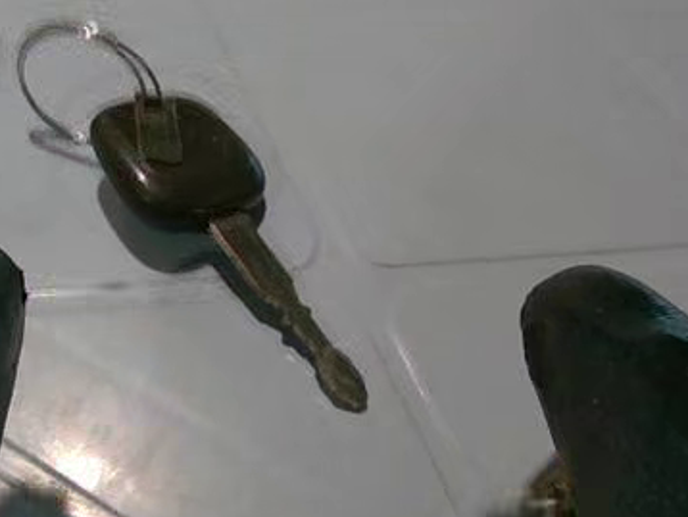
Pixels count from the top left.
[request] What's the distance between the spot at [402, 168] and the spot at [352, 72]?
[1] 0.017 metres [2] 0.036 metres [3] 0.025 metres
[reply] 2
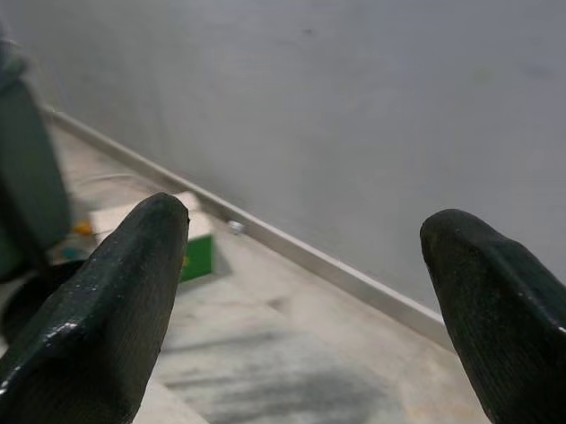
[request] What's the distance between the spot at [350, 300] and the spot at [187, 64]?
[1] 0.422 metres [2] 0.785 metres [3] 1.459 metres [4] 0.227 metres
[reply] 2
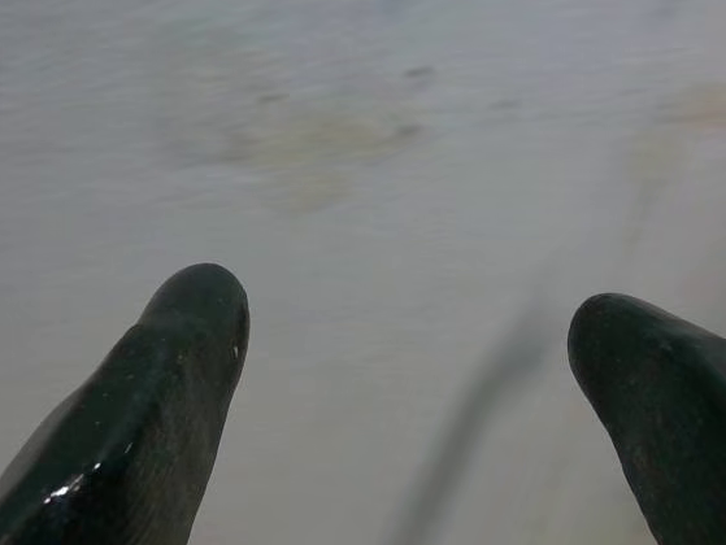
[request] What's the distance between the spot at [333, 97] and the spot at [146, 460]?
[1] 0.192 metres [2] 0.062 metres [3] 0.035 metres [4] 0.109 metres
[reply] 1
